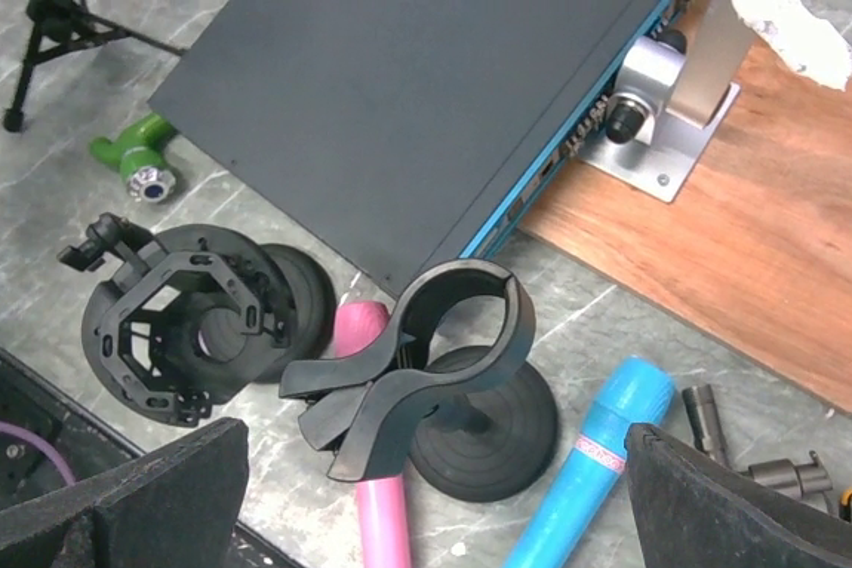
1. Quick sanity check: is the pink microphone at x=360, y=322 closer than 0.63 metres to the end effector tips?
yes
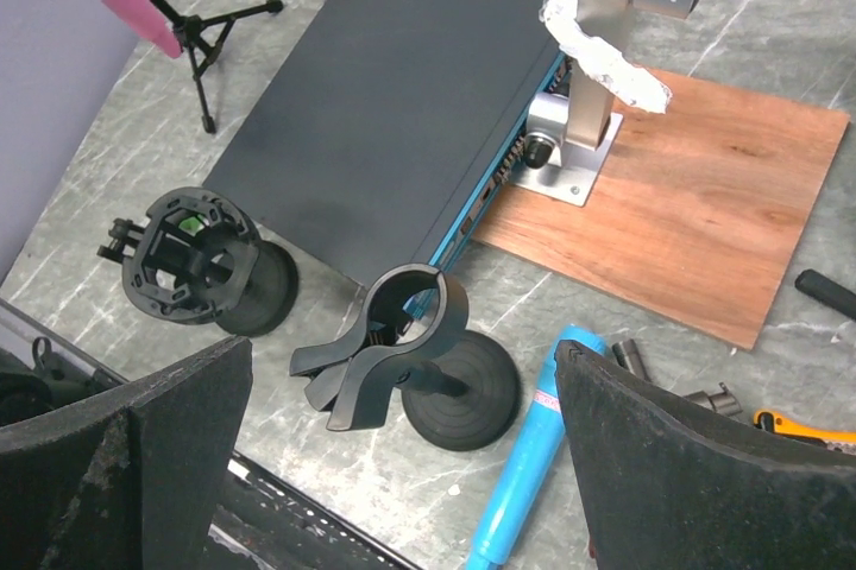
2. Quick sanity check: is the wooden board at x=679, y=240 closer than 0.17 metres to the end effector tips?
no
